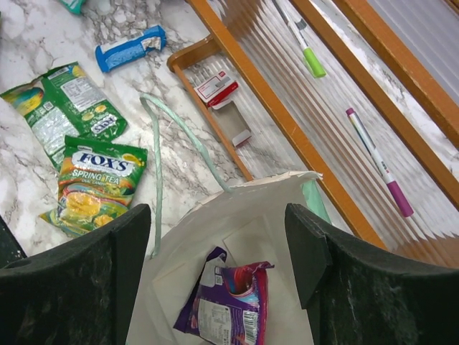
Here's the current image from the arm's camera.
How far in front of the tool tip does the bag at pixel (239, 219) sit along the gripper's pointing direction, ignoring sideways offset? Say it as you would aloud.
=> One hundred forty-five millimetres
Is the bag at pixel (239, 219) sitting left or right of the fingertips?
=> Right
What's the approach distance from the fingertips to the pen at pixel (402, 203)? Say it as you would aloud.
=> Ninety-two millimetres
